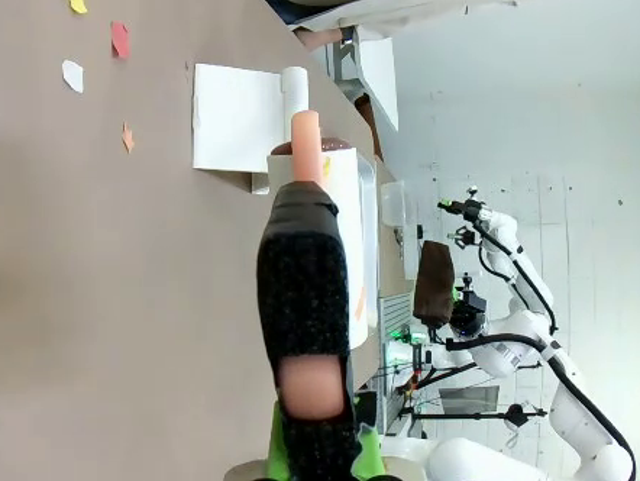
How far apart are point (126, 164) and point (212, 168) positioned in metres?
0.110

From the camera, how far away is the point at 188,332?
443 mm

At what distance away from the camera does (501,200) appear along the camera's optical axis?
406.7 centimetres

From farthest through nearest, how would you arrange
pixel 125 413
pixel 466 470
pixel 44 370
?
pixel 466 470
pixel 125 413
pixel 44 370

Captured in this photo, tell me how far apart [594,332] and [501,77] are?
7.028ft

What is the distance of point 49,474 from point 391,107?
1.623m

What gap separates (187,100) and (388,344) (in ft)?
6.648

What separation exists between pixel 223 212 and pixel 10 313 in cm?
28.1

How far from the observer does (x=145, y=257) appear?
15.30 inches

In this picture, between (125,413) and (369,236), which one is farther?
(369,236)

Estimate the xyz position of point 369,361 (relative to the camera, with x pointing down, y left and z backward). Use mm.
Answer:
(278, -117, -1191)

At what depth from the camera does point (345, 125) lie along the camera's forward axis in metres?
1.049

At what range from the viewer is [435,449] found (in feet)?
3.301

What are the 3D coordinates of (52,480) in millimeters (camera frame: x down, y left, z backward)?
(147, 163, -271)

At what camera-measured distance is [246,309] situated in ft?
1.847

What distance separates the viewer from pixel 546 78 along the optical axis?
12.673ft

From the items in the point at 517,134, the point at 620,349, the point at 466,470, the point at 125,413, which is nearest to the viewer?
the point at 125,413

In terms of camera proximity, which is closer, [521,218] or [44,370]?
[44,370]

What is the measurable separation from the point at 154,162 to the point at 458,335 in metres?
0.957

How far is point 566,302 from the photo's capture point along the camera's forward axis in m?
3.824

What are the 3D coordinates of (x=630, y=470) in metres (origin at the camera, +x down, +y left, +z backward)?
(0.473, -0.667, -0.904)

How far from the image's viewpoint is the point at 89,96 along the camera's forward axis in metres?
0.329
